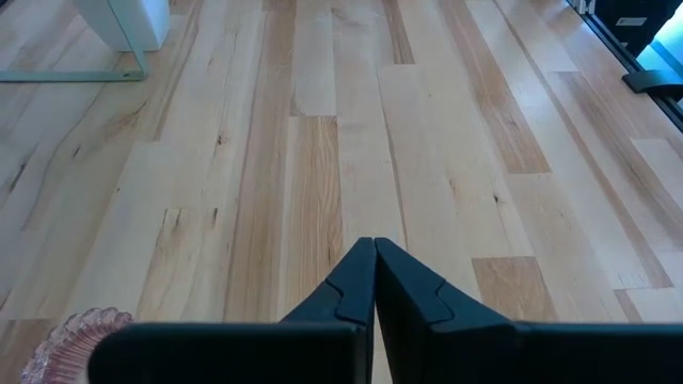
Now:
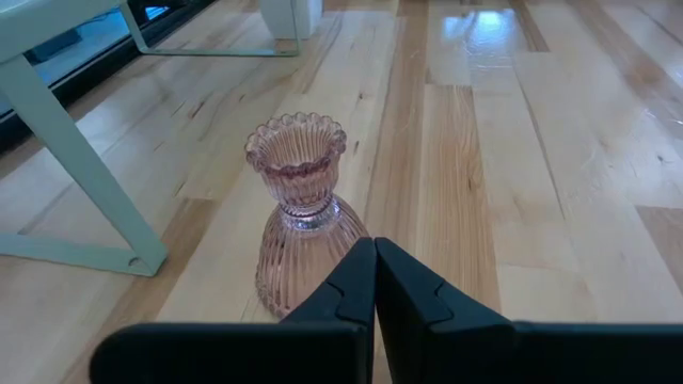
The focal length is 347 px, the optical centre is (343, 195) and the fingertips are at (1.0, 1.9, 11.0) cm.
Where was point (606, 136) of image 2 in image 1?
[455, 175]
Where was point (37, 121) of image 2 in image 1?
out of view
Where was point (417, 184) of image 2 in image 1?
[278, 264]
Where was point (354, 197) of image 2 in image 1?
[212, 293]
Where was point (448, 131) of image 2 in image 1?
[311, 182]
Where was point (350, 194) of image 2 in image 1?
[208, 289]
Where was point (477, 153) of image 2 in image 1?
[338, 210]
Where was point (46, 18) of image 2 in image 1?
out of view
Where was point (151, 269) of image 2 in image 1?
out of view
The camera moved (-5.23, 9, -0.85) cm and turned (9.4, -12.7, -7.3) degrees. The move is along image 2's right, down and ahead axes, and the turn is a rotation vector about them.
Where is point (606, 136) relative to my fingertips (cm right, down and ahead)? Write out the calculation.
Same point in image 1: (455, 175)
Lens distortion: small
With the camera's turn undone = (455, 175) rotated by (-9.4, 12.7, 7.3) degrees = (547, 255)
Shift in y = 255 - 136 = 119 px
Pixels from centre = 255 - 195 = 60 px
Depth = (focal length × move down - pixels from centre × move ahead) / shift = (347 × 9 - 60 × (-0.85)) / 119 = (3123 - (-51)) / 119 = 3174 / 119 = 26.7 cm
Right of the camera ≈ 20.5 cm
Down from the camera ≈ -4.6 cm
Offset = (right, down, depth) - fingertips = (20.5, -4.6, 26.7) - (1.0, 1.9, 11.0) = (19.5, -6.5, 15.7) cm
Between the fingers? no
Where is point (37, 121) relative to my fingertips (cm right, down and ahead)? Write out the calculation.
Same point in image 1: out of view, so can't triangulate
Estimated depth ≈ 12.9 cm
Right of the camera = (x - centre x) × depth / focal length = (37 - 343) × 12.9 / 347 = -11.4 cm
Down from the camera = (y - centre y) × depth / focal length = (121 - 195) × 12.9 / 347 = -2.8 cm
Offset = (right, down, depth) - fingertips = (-11.4, -2.8, 12.9) - (1.0, 1.9, 11.0) = (-12.4, -4.7, 1.9) cm
Between the fingers? no
